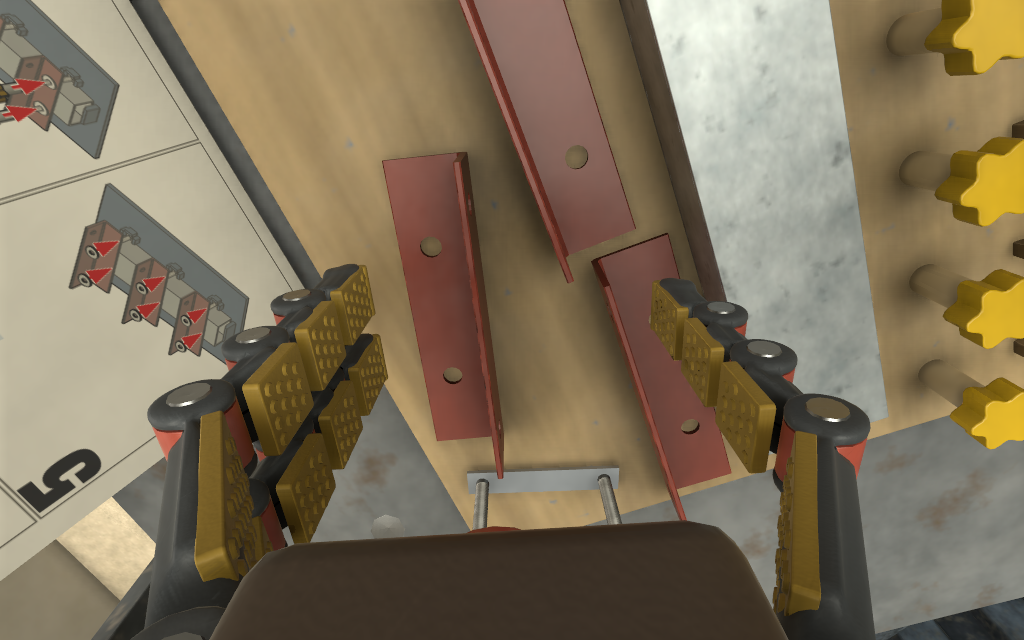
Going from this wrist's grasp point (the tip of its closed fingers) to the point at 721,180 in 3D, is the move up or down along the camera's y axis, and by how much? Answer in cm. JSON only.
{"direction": "up", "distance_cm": 5.9}

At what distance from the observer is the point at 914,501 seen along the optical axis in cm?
34.4

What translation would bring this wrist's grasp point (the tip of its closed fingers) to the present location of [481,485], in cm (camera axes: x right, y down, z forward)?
(-1.9, 9.6, 13.8)

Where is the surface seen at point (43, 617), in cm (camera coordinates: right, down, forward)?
(-128.9, 81.9, 141.0)

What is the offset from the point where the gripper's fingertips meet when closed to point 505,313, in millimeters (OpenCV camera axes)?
(-4, -7, 104)

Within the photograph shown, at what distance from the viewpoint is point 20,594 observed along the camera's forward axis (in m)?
1.38

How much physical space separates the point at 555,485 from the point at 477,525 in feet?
0.19

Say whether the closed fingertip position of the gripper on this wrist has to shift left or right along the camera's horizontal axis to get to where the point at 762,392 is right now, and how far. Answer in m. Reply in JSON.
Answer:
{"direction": "right", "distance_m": 0.053}

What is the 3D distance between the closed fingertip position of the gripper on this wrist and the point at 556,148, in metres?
0.11

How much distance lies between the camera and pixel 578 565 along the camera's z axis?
30 millimetres

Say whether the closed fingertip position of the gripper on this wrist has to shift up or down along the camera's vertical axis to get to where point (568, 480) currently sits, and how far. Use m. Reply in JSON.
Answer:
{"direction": "down", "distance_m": 0.095}

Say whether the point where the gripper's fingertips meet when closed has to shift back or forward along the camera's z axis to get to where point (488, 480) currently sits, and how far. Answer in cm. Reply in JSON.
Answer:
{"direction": "forward", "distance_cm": 14.3}

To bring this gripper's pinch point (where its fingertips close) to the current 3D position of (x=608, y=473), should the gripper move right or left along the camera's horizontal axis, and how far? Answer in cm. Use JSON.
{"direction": "right", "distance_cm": 5.8}

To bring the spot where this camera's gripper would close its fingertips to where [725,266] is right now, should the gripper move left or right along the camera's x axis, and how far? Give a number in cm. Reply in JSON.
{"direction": "right", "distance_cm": 9.1}

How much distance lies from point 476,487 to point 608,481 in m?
0.08

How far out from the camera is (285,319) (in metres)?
0.14

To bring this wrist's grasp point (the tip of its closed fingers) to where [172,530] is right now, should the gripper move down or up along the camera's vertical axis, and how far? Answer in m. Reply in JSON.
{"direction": "down", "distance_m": 0.026}

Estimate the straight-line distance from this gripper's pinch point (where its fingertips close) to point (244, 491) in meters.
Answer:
0.10

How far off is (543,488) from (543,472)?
0.041 feet

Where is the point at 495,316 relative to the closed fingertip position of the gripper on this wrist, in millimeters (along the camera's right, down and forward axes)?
(-10, -5, 105)
